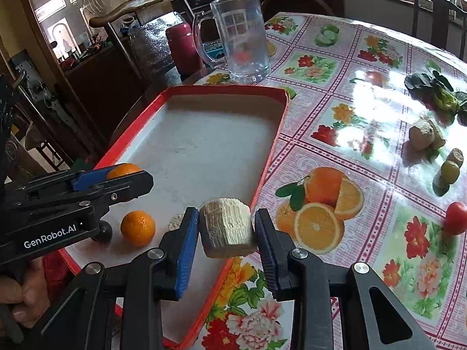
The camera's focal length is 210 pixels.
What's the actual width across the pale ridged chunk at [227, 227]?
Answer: Maybe 2.8 centimetres.
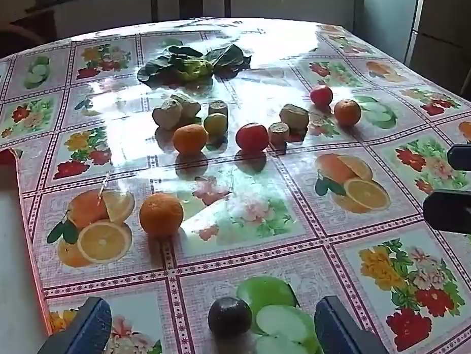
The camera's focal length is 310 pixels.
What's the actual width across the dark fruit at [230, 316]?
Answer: Maybe 2.8 centimetres.
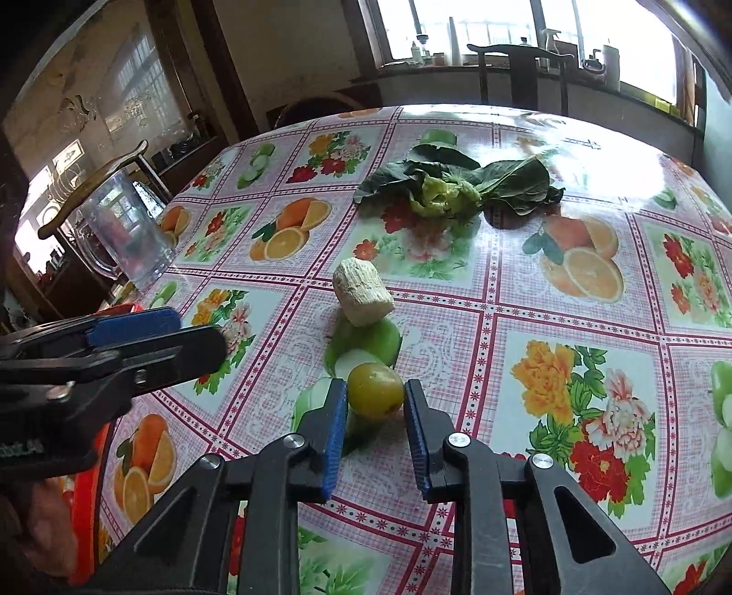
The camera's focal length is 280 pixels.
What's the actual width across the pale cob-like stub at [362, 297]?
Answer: Maybe 2.6 centimetres.
